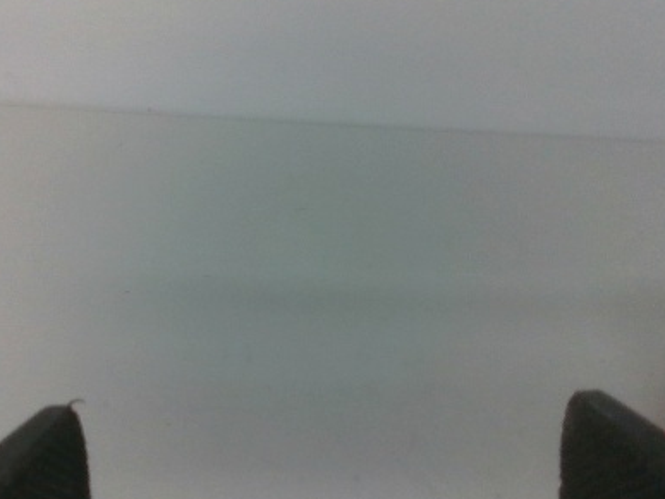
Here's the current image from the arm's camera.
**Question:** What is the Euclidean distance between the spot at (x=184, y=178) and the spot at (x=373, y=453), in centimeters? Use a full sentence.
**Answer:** The real-world distance between the spot at (x=184, y=178) and the spot at (x=373, y=453) is approximately 26.0 cm.

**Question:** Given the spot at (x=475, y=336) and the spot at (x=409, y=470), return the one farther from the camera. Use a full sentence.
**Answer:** Of the spot at (x=475, y=336) and the spot at (x=409, y=470), the camera is farther from the spot at (x=475, y=336).

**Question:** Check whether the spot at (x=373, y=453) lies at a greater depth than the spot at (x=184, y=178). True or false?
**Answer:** False

